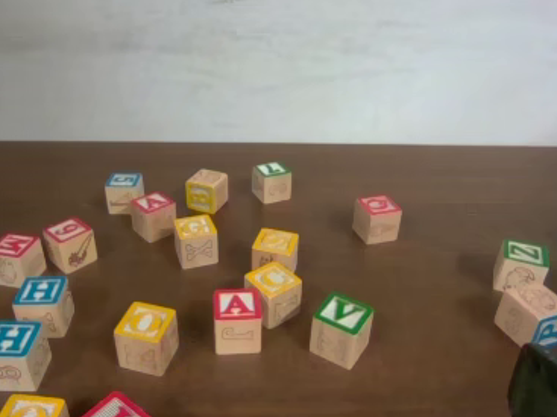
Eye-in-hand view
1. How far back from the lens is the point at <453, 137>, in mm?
Somewhere near 632 millimetres.
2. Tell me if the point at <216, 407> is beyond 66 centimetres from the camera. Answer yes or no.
no
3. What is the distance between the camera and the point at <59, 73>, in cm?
Close to 56.4 centimetres.
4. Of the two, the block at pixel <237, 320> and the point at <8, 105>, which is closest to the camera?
The block at pixel <237, 320> is closest.
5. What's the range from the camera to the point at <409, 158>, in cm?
It's 60.0 centimetres away.
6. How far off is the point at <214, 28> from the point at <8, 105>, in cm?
~27.4 centimetres
